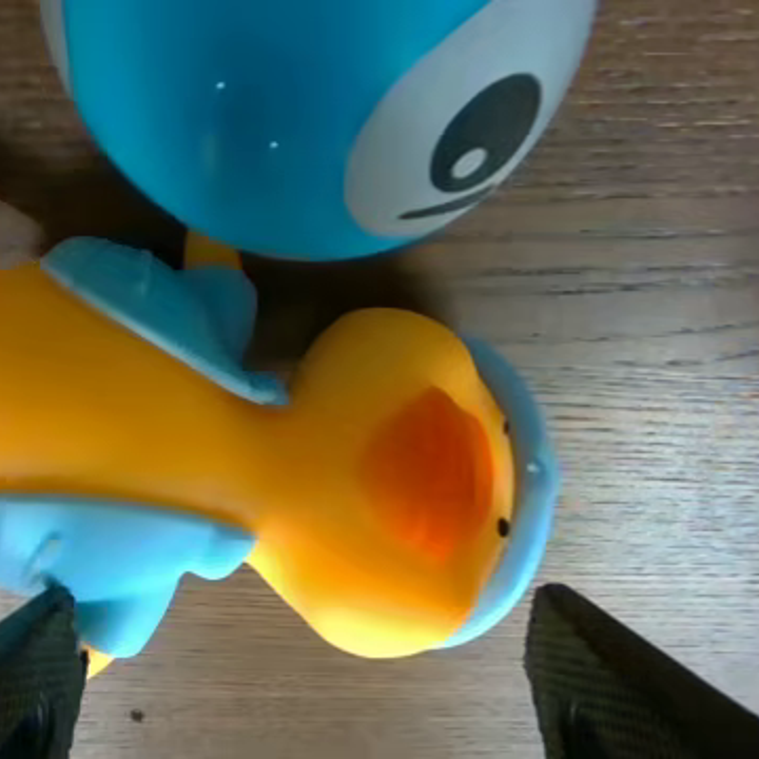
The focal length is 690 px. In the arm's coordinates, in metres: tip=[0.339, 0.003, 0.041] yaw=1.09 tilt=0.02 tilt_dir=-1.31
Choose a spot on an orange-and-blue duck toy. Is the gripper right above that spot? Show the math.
Orange-and-blue duck toy: at (121, 464)
Spot straight below the gripper: (306, 605)
Gap right in the image ≈ -0.025 m
Gap up in the image ≈ 0.023 m
Image right, in the arm's axes = (cos(yaw), sin(yaw)) = (cos(1.09), sin(1.09)) = (0.462, 0.887)
Image up, in the arm's axes = (-sin(yaw), cos(yaw)) = (-0.887, 0.462)
Move = gap right · image right + gap up · image up = -0.025 · (0.462, 0.887) + 0.023 · (-0.887, 0.462) = (-0.032, -0.012) m
Goal = tip + move = (0.339, 0.003) + (-0.032, -0.012) = (0.307, -0.009) m
Length of the move = √((-0.032)² + (-0.012)²) = 0.034 m
Lined up (within 0.02 m)? 0.034 ≥ 0.02, so no
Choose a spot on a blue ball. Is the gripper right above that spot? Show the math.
Blue ball: at (317, 123)
Spot straight below the gripper: (306, 605)
Gap right in the image ≈ 0.000 m
Gap up in the image ≈ 0.067 m
Image right, in the arm's axes = (cos(yaw), sin(yaw)) = (cos(1.09), sin(1.09)) = (0.462, 0.887)
Image up, in the arm's axes = (-sin(yaw), cos(yaw)) = (-0.887, 0.462)
Move = gap right · image right + gap up · image up = 0.000 · (0.462, 0.887) + 0.067 · (-0.887, 0.462) = (-0.059, 0.031) m
Goal = tip + move = (0.339, 0.003) + (-0.059, 0.031) = (0.280, 0.034) m
Length of the move = √((-0.059)² + 0.031²) = 0.067 m
Lined up (within 0.02 m)? 0.067 ≥ 0.02, so no
